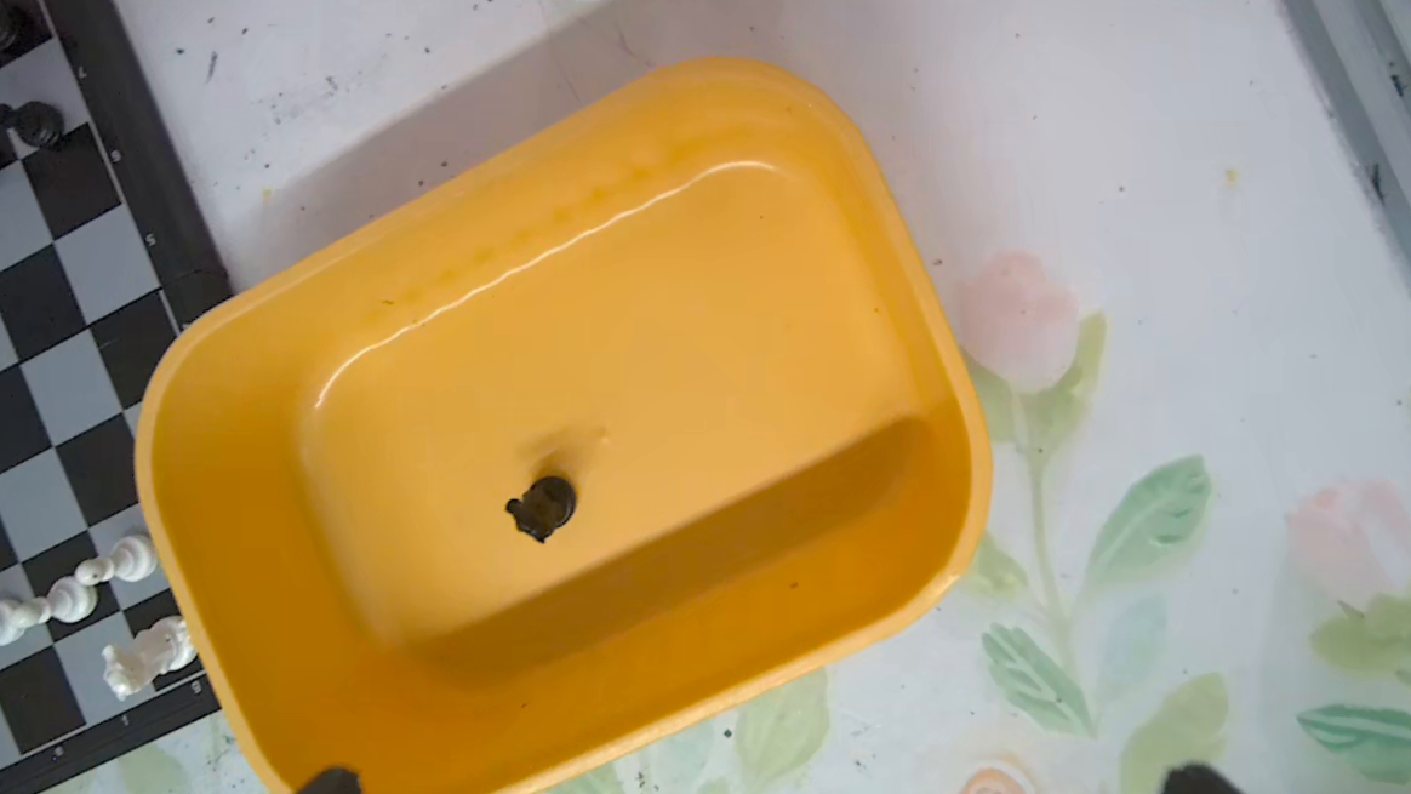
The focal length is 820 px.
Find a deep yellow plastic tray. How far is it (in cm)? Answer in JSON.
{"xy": [651, 318], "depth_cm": 29.6}
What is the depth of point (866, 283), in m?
0.286
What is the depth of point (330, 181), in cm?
31.2
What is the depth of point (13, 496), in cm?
31.1
